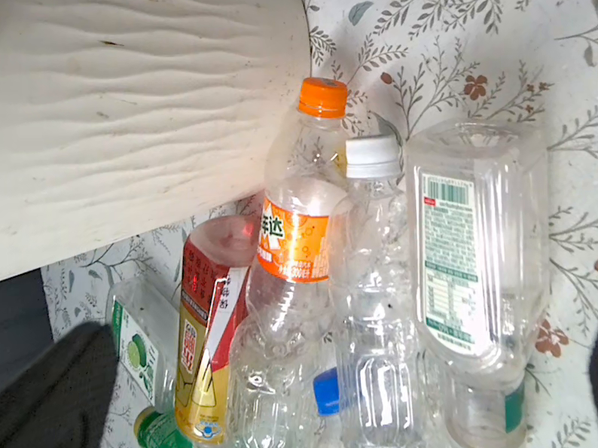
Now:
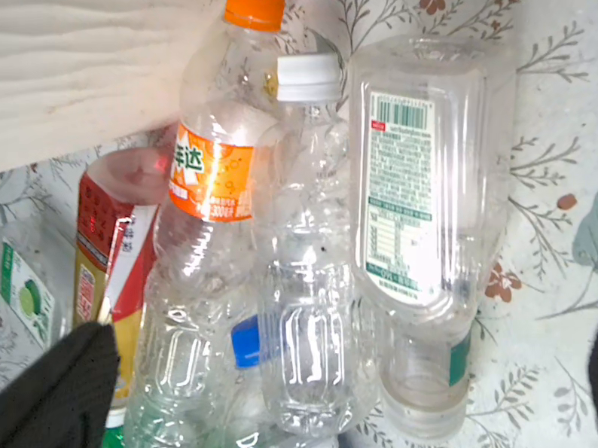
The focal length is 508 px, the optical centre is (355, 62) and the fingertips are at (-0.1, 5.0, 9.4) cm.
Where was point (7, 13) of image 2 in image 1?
[140, 118]
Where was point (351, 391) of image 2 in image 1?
[420, 436]
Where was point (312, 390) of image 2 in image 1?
[385, 434]
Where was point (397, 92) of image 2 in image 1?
[442, 174]
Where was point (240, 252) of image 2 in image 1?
[319, 309]
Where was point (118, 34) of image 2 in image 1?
[217, 125]
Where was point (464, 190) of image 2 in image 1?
[503, 255]
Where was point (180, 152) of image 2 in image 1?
[265, 221]
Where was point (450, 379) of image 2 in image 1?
[507, 426]
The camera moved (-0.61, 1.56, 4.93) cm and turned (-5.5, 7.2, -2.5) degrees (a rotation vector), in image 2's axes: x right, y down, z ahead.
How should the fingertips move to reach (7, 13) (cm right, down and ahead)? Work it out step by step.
Match in image 1: (140, 118)
Lens distortion: small
Without the rotation = (140, 118) rotated by (5.5, -7.2, 2.5) degrees = (60, 60)
Shift in x = 60 - 7 = 53 px
Pixels from centre = 60 - 355 = -295 px
Depth = (focal length * move right - pixels from centre * move ahead) / shift = (508 * (-0.61) - (-295) * 4.93) / 53 = (-309.88 - (-1454.35)) / 53 = 1144.47 / 53 = 21.6 cm
Right of the camera: about -14.8 cm
Down from the camera: about -1.9 cm
Offset = (right, down, depth) - fingertips = (-14.8, -1.9, 21.6) - (-0.1, 5.0, 9.4) = (-14.7, -6.9, 12.2) cm
Between the fingers? no
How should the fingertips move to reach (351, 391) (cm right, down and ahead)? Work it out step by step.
Match in image 1: (420, 436)
Lens distortion: small, but non-square pixels can throw off triangulation
Depth: about 23.1 cm
Right of the camera: about -0.1 cm
Down from the camera: about 14.0 cm
Offset = (right, down, depth) - fingertips = (-0.1, 14.0, 23.1) - (-0.1, 5.0, 9.4) = (0.0, 9.0, 13.7) cm
Between the fingers? no
